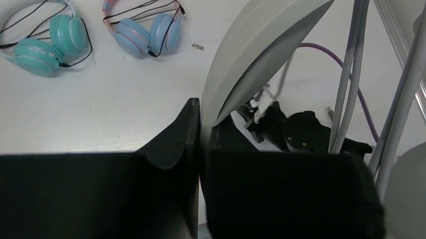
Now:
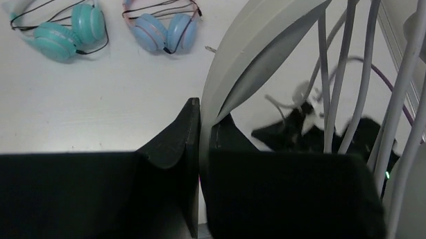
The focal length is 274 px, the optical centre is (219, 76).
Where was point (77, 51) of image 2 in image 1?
[60, 64]
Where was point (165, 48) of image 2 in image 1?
[149, 52]
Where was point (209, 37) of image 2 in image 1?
[195, 34]
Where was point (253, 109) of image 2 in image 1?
hidden
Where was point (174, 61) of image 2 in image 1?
[161, 63]
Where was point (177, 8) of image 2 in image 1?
[158, 8]
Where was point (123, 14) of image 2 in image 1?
[104, 20]
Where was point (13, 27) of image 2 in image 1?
out of view
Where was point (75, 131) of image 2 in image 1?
[67, 145]
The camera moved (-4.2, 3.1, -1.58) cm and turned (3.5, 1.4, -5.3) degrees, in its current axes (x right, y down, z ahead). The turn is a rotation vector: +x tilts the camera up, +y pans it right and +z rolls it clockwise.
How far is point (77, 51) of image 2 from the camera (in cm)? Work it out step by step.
In image 1: (60, 64)
Lens distortion: small
Without the rotation = (60, 64) rotated by (-3.5, -1.4, 5.3) degrees = (52, 66)
Parallax in x = 52 − 77 = -25 px
Pixels from centre = 52 − 219 = -167 px
Depth = (focal length × move right − pixels from centre × move ahead) ÷ parallax = (274 × (-4.2) − (-167) × (-1.58)) ÷ (-25) = (-1150.8 − 263.86) ÷ (-25) = -1414.66 ÷ (-25) = 56.6 cm
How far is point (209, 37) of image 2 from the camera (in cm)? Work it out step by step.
In image 1: (195, 34)
Lens distortion: small
Without the rotation = (195, 34) rotated by (-3.5, -1.4, 5.3) degrees = (192, 49)
Parallax in x = 192 − 209 = -17 px
Pixels from centre = 192 − 219 = -27 px
Depth = (focal length × move right − pixels from centre × move ahead) ÷ parallax = (274 × (-4.2) − (-27) × (-1.58)) ÷ (-17) = (-1150.8 − 42.66) ÷ (-17) = -1193.46 ÷ (-17) = 70.2 cm
